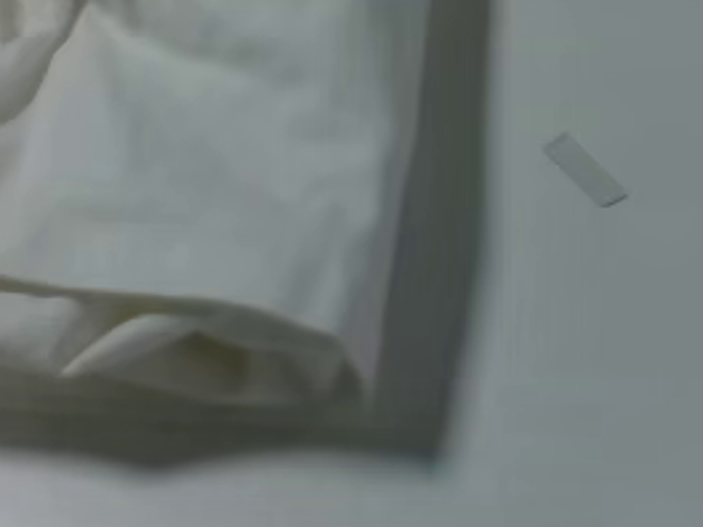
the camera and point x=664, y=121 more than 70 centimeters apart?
no
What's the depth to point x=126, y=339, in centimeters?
41.8 centimeters from the camera.
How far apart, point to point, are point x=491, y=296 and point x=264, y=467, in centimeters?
Best guess: 7.8 centimeters.
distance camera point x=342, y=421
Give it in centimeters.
Looks like 42.6 centimeters.
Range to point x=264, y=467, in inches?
Somewhere near 16.6 inches.
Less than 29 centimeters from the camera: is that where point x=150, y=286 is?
no
